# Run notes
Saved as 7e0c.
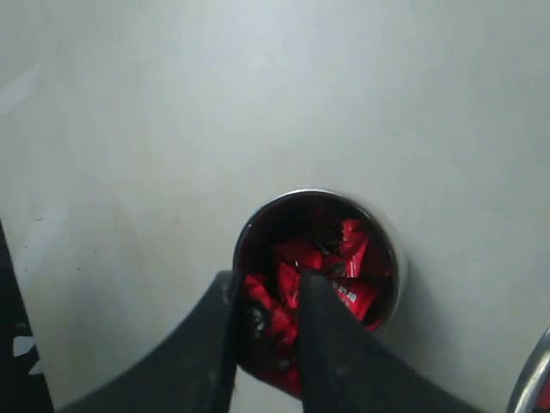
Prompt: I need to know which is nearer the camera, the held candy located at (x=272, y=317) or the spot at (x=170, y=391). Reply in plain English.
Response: That would be the spot at (x=170, y=391).

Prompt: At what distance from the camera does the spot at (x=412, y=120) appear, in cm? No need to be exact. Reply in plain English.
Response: Around 24 centimetres.

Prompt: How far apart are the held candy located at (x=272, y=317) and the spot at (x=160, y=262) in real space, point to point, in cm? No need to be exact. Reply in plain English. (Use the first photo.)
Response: About 20 centimetres apart.

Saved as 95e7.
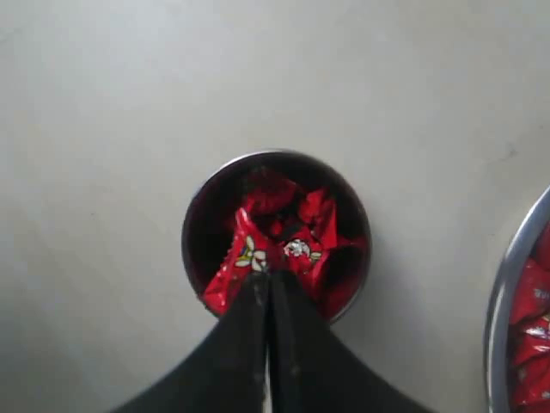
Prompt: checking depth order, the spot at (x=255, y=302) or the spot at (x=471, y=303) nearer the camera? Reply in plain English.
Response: The spot at (x=255, y=302) is nearer.

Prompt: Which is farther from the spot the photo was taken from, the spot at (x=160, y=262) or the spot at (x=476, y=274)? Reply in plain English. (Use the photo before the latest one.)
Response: the spot at (x=160, y=262)

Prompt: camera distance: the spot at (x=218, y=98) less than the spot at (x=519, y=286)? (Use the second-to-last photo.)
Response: No

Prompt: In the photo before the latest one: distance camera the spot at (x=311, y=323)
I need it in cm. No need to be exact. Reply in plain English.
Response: Maybe 8 centimetres.

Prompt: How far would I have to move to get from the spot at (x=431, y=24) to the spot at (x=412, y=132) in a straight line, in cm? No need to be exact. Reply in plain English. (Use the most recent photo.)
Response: It comes to 6 centimetres.

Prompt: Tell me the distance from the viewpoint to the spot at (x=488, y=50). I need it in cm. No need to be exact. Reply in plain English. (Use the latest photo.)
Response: The depth is 22 centimetres.

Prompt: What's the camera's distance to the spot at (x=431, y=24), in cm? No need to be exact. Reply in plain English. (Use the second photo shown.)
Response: Close to 22 centimetres.

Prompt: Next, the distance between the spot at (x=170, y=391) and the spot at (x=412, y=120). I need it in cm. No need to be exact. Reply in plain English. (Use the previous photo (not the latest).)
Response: Just about 21 centimetres.

